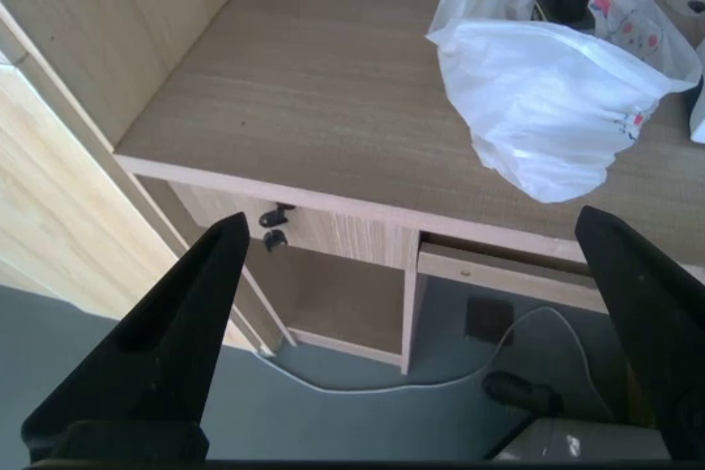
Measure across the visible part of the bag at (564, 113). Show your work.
Actual span ≈ 13.1 cm
Edge pixels: (564, 26), (564, 200)
Apparent span = 200 − 26 = 174 px
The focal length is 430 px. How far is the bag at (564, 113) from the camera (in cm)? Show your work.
Depth = focal length × actual span ÷ apparent span = 430 × 13.1 ÷ 174 = 32.4 cm
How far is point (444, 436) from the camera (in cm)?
93.7
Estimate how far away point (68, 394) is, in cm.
7.0
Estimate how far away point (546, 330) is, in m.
1.05
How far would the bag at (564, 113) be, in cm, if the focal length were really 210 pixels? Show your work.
Depth = focal length × actual span ÷ apparent span = 210 × 13.1 ÷ 174 = 15.8 cm
